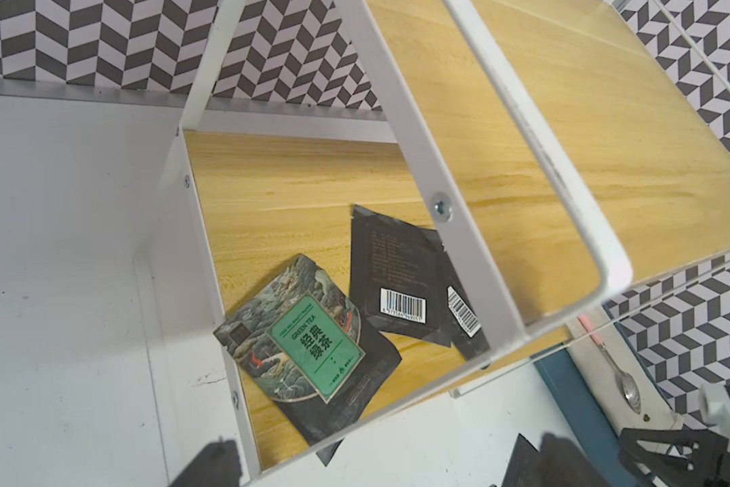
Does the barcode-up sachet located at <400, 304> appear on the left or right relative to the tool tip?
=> right
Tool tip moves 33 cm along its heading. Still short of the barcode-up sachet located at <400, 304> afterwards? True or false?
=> false
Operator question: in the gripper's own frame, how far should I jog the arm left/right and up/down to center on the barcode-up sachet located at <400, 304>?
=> 3.0 cm right / 12.0 cm down
